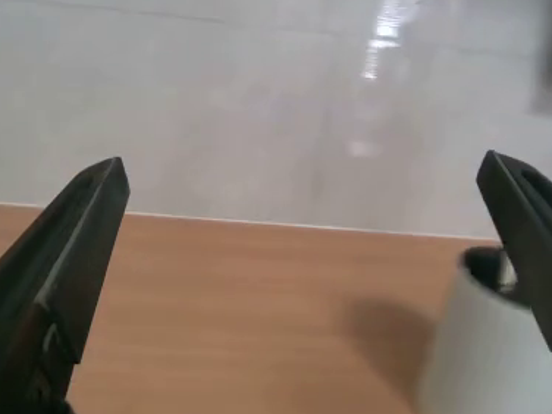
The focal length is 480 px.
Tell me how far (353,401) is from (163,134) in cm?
60.4

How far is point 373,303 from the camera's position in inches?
31.81

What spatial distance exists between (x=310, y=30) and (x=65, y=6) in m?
0.44

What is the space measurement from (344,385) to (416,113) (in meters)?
0.57

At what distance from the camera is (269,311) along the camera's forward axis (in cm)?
75.0

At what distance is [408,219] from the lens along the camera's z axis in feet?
3.52

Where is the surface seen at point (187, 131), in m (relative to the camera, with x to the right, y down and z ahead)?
(-0.177, -0.151, 0.941)

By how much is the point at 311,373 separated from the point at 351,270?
11.63 inches

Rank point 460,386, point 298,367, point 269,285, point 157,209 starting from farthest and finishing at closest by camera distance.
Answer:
point 157,209, point 269,285, point 298,367, point 460,386

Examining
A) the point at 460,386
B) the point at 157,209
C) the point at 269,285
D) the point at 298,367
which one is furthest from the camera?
the point at 157,209

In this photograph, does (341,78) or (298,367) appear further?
(341,78)

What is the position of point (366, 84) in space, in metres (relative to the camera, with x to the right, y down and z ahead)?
(0.175, -0.241, 0.929)

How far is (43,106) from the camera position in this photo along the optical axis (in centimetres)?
89.7

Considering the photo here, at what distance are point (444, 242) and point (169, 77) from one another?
676mm

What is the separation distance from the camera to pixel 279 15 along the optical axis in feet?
2.82

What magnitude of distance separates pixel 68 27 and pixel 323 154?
0.54 meters

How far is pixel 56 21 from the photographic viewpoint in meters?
0.83

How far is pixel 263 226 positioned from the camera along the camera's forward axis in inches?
40.46

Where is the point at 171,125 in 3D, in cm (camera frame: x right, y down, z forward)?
(-20.7, -16.1, 93.2)

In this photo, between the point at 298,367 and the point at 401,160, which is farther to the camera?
the point at 401,160

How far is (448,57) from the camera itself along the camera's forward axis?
3.019 feet

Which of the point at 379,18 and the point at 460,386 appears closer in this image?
the point at 460,386

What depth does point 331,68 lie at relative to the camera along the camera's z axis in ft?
2.98
